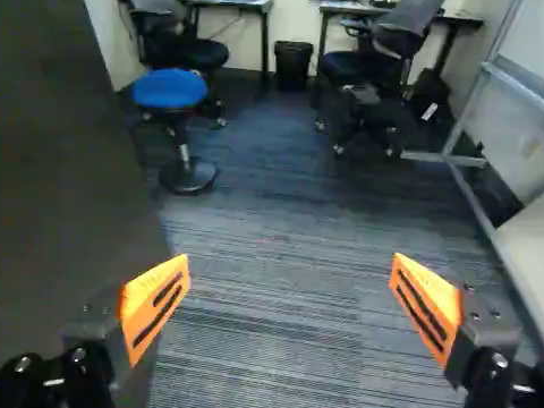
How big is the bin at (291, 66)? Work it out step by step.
Physical span: about 30.9 cm
Opposite edges: (277, 66), (308, 66)
Span in pixels = 308 - 277 = 31 px
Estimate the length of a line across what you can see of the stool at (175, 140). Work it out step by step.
Physical span: about 59.4 cm
Opposite edges: (167, 70), (182, 193)
Span in pixels = sqrt((182 - 167)^2 + (193 - 70)^2) = 124 px
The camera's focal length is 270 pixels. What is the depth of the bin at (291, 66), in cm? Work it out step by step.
Depth = focal length * physical span / span in pixels = 270 * 30.9 / 31 = 269.1 cm
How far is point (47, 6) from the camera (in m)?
0.469
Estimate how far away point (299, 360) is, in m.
0.912
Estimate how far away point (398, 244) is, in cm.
130.6
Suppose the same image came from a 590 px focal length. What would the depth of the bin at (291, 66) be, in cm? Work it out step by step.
Depth = focal length * physical span / span in pixels = 590 * 30.9 / 31 = 588.1 cm
